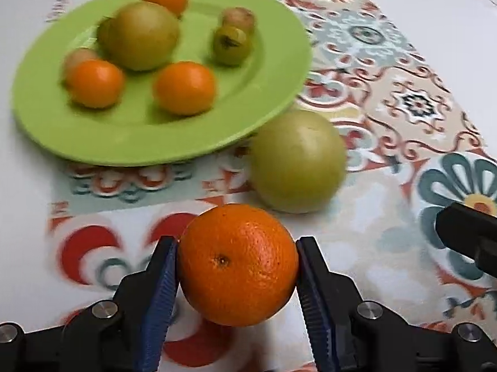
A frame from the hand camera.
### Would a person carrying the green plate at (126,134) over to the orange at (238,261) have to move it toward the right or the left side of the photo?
Right

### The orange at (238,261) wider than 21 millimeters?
Yes

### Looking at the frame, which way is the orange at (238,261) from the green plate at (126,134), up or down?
Down

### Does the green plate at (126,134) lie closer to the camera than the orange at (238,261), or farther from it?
Farther

